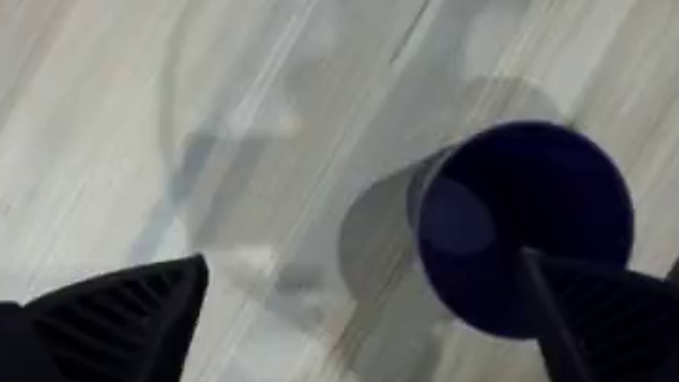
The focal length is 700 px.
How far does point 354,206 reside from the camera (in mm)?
335

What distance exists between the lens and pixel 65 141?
0.33 metres

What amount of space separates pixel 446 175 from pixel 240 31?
0.387ft

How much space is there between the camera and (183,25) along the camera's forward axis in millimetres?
324

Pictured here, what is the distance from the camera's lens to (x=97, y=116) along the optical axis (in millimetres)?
325

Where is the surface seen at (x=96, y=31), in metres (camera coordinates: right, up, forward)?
(-0.111, 0.073, 0.323)

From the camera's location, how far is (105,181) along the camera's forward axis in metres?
0.33

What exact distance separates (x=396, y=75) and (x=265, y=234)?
99mm

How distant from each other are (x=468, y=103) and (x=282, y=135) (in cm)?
9.0

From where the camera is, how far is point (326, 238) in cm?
33.5

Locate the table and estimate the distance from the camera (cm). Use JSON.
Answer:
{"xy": [21, 84], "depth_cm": 32.2}

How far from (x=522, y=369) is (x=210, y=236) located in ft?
0.55

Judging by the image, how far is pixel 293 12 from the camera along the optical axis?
327 millimetres

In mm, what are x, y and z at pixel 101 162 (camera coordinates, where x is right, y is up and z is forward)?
(-111, 13, 326)

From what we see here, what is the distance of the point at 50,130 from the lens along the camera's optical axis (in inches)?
12.77
